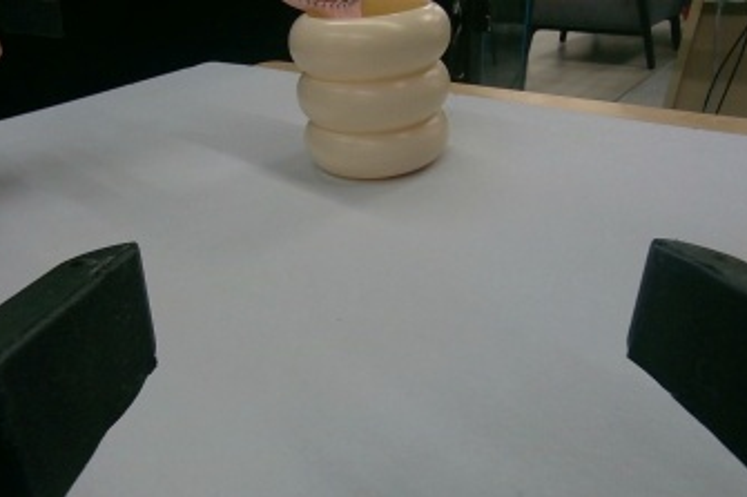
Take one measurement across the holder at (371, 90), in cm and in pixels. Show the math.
Physical size ~ 9.6 cm
Opposite edges: (297, 90), (447, 90)
Size in the image = 447 - 297 = 150 px
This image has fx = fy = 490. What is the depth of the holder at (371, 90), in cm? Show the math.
Depth = focal length * physical size / size in the image = 490 * 9.6 / 150 = 31.4 cm
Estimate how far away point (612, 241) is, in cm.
24.5
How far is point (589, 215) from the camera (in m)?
0.267
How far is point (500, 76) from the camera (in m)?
1.843
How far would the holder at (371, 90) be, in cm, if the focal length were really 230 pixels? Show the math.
Depth = focal length * physical size / size in the image = 230 * 9.6 / 150 = 14.7 cm
